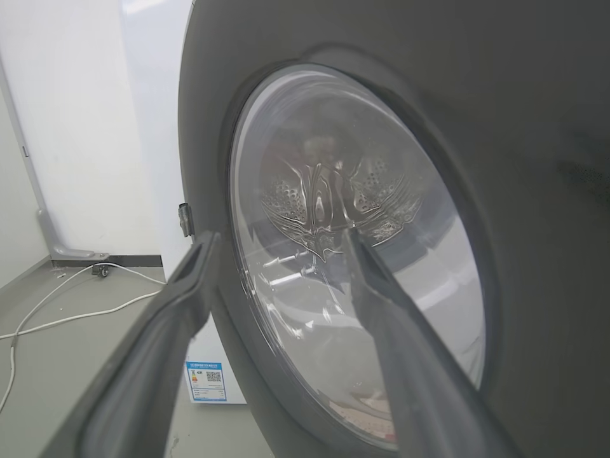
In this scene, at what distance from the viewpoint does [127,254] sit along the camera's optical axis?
1.138 m

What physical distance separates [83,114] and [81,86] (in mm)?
83

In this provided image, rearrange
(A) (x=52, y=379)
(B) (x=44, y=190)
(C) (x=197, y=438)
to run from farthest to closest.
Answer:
(B) (x=44, y=190) → (A) (x=52, y=379) → (C) (x=197, y=438)

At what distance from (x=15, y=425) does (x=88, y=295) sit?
459 millimetres

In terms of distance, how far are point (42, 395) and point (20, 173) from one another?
2.343ft

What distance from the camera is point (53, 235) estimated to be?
1.078m

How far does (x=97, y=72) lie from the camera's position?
872mm

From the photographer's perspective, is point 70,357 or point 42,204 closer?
point 70,357

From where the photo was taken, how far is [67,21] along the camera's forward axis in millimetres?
810

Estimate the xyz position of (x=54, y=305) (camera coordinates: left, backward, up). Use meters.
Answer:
(0.816, -0.962, -0.249)

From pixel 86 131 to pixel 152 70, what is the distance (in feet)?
2.506

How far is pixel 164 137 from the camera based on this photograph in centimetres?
41.4

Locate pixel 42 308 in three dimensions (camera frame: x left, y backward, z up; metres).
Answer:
(0.840, -0.939, -0.257)

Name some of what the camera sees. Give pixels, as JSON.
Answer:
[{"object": "door", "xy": [550, 190]}]

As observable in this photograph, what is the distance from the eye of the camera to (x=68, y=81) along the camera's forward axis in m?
0.879

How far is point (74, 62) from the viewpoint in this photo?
85.8 centimetres

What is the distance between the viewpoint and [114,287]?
3.444 ft

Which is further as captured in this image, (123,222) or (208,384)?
(123,222)
